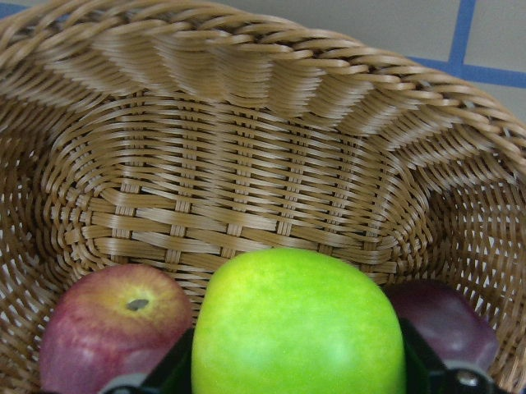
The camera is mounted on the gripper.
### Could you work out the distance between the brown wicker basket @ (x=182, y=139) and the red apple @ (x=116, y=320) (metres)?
roughly 0.107 metres

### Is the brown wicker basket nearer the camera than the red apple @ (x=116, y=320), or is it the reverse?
It looks like the red apple is nearer.

